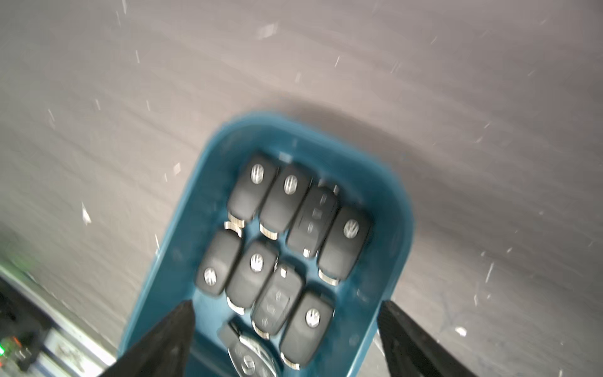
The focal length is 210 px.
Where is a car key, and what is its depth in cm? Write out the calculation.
Position in the image: (312, 314)
Opposite edges: (288, 323), (321, 340)
Apparent size = sqrt((321 - 288)^2 + (340 - 323)^2) = 37 px
Real size: about 3.3 cm
Distance = focal length * real size / apparent size = 210 * 3.3 / 37 = 18.7 cm
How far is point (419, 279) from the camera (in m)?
0.20
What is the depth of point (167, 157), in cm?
24.5
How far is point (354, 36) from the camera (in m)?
0.22
